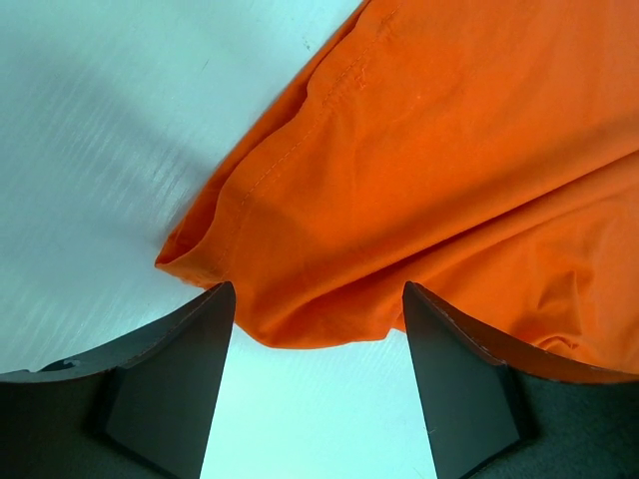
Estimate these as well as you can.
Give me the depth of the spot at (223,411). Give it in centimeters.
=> 19.0 centimeters
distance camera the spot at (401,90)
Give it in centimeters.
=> 19.6 centimeters
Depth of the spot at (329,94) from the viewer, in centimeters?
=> 17.7 centimeters
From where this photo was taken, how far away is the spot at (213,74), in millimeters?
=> 157 millimeters
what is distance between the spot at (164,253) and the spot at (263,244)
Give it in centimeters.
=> 4.2 centimeters
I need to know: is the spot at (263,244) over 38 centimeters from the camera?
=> nope
